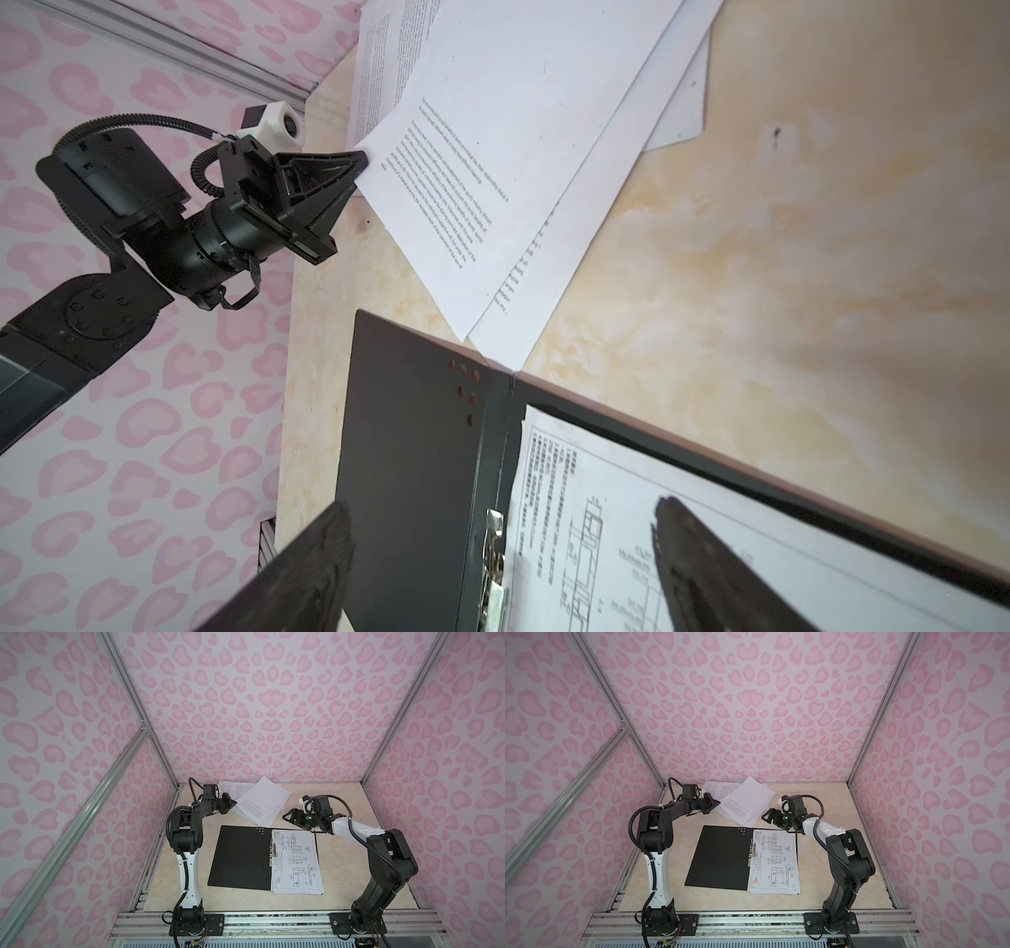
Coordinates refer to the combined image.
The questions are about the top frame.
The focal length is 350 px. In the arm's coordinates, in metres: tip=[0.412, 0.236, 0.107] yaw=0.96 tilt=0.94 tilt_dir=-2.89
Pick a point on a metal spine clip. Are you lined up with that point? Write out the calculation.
Metal spine clip: at (496, 545)
Spot straight below the gripper: (651, 448)
Offset right in the image: about -0.102 m
Offset up in the image: about -0.075 m
Image right, in the arm's axes = (cos(yaw), sin(yaw)) = (cos(0.96), sin(0.96)) = (0.574, 0.819)
Image up, in the arm's axes = (-sin(yaw), cos(yaw)) = (-0.819, 0.574)
Move = offset right * image right + offset up * image up = -0.102 * (0.574, 0.819) + (-0.075) * (-0.819, 0.574) = (0.003, -0.127) m
Target = tip + move = (0.412, 0.236) + (0.003, -0.127) = (0.415, 0.109) m
Distance to move = sqrt(0.003^2 + (-0.127)^2) = 0.127 m
Lined up (within 0.02 m)? 0.127 >= 0.02, so no
